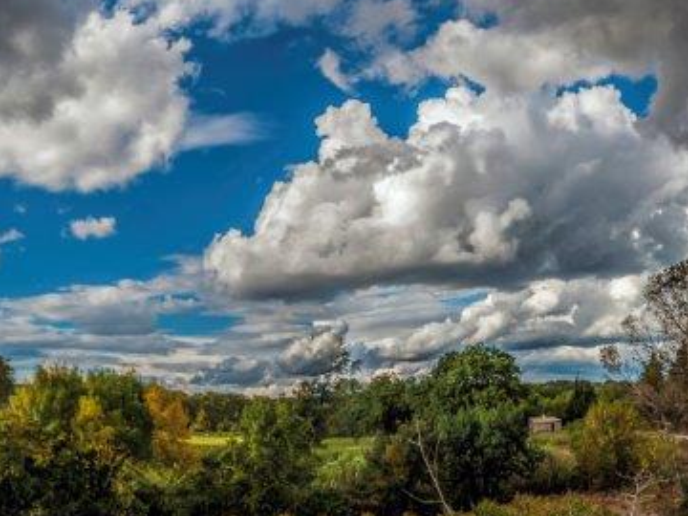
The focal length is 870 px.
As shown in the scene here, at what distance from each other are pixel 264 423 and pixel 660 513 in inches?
635

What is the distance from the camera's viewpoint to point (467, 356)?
52.0 meters

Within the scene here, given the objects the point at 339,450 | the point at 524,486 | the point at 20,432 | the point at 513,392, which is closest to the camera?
the point at 20,432

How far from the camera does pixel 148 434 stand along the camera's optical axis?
4864 cm

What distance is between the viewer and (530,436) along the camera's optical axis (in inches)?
1801

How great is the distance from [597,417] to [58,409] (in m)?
25.2

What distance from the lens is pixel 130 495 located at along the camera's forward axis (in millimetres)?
36944

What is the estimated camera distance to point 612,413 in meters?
43.4

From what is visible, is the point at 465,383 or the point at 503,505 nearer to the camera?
the point at 503,505

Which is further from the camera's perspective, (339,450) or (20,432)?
(339,450)

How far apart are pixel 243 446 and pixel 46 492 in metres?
9.21

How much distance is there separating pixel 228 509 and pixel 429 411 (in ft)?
43.0

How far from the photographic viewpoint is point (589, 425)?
4360 centimetres

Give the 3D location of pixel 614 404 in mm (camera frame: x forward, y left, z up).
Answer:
(44599, -12577, -7039)

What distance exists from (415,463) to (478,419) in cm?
353

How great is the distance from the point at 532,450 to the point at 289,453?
36.6 ft

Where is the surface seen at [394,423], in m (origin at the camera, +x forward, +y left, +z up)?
(64.56, -3.43, -12.02)

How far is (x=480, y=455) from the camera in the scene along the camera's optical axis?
134ft

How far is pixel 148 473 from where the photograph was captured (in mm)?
39680

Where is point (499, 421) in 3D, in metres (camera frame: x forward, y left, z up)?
(41.01, -6.78, -7.39)

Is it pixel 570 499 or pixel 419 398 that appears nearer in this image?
pixel 570 499

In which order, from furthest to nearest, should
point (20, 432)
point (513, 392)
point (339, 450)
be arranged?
point (339, 450) → point (513, 392) → point (20, 432)

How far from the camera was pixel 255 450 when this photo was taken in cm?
3957
